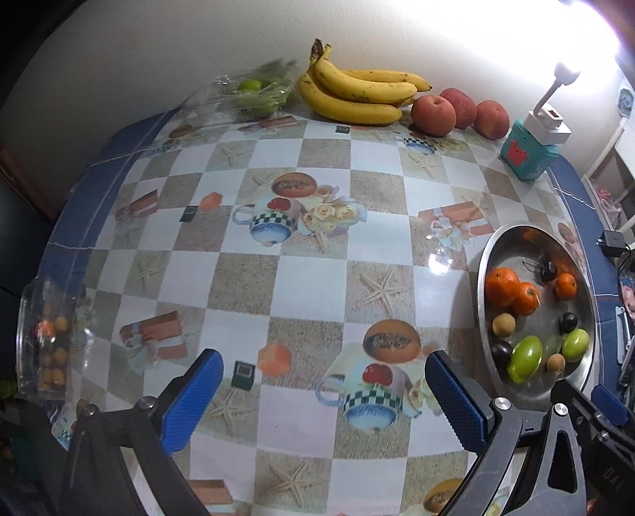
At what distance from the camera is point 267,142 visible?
305mm

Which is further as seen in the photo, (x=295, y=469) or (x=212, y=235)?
(x=212, y=235)

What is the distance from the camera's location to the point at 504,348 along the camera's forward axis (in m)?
0.18

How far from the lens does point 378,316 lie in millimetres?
215

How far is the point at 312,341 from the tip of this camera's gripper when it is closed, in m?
0.08

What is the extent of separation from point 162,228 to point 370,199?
26.1 cm

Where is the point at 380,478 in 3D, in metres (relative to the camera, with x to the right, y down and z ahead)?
(0.052, 0.176, 0.158)

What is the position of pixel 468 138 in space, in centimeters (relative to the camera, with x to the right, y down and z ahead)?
(25.7, -24.7, 31.9)

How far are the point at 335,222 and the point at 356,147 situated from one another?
129mm

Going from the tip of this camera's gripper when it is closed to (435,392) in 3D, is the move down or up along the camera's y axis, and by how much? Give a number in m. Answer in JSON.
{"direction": "down", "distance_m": 0.017}

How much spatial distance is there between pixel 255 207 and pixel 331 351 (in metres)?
0.18

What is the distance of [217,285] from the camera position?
0.23 meters

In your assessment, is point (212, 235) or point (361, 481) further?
point (212, 235)

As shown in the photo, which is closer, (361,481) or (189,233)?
(361,481)

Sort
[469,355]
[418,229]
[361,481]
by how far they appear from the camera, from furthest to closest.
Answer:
1. [418,229]
2. [469,355]
3. [361,481]

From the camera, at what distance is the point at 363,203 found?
0.26 meters

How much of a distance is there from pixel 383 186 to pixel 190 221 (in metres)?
0.24

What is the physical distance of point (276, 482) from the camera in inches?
6.22

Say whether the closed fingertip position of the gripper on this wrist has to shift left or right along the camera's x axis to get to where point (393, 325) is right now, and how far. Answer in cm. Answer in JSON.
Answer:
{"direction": "right", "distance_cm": 6.5}

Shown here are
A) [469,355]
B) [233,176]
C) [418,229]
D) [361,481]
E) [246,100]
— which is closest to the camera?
[361,481]

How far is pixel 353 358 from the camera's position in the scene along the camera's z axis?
0.20 m

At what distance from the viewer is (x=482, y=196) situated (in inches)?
10.48

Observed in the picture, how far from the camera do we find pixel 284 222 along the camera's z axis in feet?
0.83

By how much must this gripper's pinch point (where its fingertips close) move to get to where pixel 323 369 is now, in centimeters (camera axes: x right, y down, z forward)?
(0.2, 4.2, 6.8)

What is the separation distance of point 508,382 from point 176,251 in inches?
15.48

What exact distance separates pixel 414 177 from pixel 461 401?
0.28 metres

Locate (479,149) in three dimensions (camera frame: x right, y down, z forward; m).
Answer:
(0.269, -0.221, 0.308)
